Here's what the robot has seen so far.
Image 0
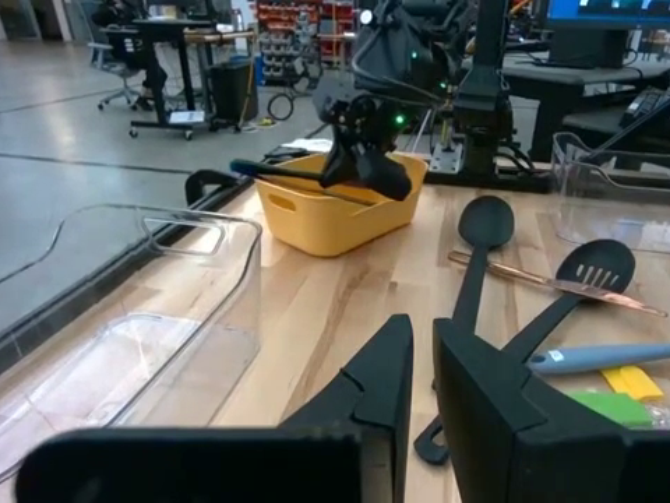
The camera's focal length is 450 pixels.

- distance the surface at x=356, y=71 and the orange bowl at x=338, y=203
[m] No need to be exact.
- I'd say 0.14 meters.
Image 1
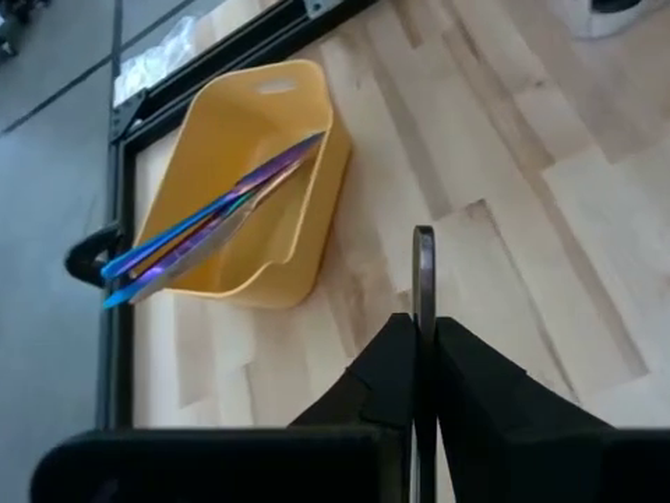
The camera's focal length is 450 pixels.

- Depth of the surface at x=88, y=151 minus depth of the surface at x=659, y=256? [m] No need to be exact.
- 2.27 meters.
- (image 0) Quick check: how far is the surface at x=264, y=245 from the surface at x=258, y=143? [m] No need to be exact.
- ~3.12 meters
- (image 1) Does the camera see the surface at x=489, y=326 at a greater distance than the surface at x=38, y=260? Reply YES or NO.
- NO
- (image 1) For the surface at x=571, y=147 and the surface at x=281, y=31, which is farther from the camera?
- The surface at x=281, y=31 is further away.
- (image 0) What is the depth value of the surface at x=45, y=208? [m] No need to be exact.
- It's roughly 2.65 meters from the lens.
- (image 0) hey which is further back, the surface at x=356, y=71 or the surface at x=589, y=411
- That's the surface at x=356, y=71.
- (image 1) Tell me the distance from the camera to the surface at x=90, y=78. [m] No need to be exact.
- Its depth is about 2.87 meters.
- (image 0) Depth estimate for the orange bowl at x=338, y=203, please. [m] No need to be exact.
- Looks like 0.51 meters.
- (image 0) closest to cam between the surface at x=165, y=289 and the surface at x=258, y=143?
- The nearer one is the surface at x=165, y=289.
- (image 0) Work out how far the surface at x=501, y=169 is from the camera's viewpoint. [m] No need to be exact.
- It's about 0.77 meters away.
